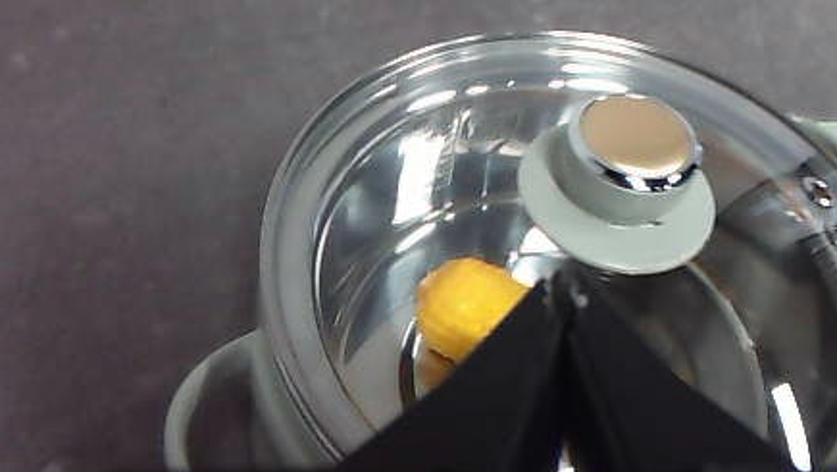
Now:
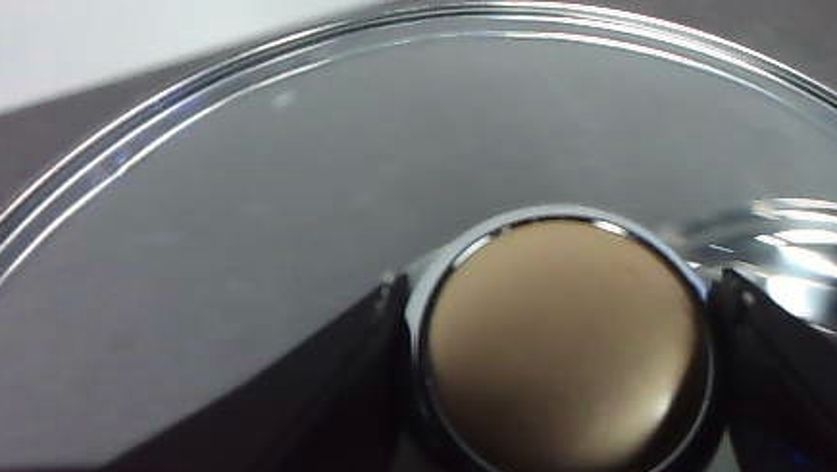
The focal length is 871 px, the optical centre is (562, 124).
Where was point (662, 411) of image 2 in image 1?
moved
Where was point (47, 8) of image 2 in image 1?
out of view
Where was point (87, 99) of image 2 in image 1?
out of view
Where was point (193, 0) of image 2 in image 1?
out of view
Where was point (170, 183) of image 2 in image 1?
out of view
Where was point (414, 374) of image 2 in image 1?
on the gripper
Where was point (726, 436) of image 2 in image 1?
on the gripper
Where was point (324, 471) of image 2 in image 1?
on the gripper
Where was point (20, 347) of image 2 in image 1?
out of view
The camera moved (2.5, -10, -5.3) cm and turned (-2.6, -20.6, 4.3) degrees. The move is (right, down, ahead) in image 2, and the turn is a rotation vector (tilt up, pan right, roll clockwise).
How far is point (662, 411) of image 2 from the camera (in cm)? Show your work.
Match in image 1: it moved, so can't triangulate
Depth ≈ 10.7 cm
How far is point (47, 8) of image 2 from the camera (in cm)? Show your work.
Match in image 1: out of view, so can't triangulate
Depth ≈ 72.1 cm
